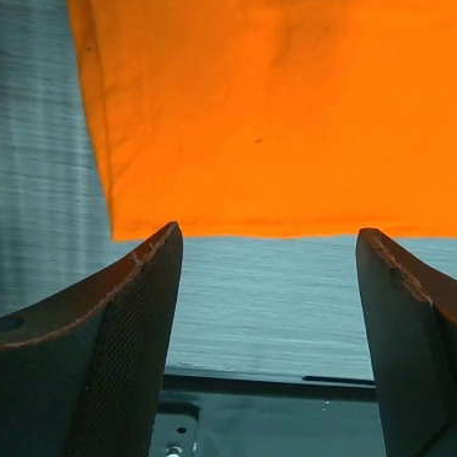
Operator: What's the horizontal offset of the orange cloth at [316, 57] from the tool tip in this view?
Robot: 0.8 inches right.
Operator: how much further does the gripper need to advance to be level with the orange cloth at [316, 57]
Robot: 4.0 inches ahead.
